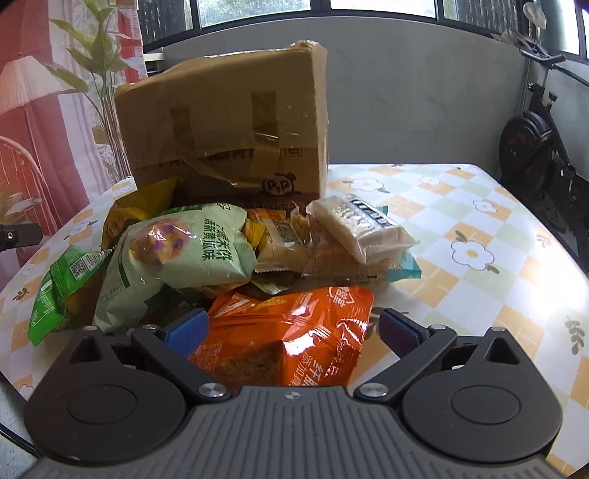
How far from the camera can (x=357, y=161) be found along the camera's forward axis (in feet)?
5.11

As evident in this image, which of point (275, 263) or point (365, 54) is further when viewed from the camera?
point (365, 54)

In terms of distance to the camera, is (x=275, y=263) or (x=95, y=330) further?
(x=275, y=263)

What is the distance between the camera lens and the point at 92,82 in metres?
0.50

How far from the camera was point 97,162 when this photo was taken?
59.0cm

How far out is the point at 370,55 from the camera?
1168 mm

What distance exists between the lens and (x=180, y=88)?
0.28 meters

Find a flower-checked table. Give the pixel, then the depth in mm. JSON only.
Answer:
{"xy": [478, 235], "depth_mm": 295}

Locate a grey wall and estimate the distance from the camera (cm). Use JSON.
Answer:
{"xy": [423, 103], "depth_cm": 129.3}

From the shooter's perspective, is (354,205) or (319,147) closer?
(354,205)

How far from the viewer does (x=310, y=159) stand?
320 mm

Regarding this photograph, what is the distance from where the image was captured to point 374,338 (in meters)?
0.21

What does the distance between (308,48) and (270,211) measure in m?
0.20

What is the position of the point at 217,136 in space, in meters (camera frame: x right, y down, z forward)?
(-0.093, -0.133, 0.311)

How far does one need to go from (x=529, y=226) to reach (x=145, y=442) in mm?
473

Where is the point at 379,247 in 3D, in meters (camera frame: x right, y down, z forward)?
(0.069, 0.002, 0.213)

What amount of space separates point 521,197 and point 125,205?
70.44 inches

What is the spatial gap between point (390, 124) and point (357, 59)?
419mm

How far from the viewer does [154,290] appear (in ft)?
0.64
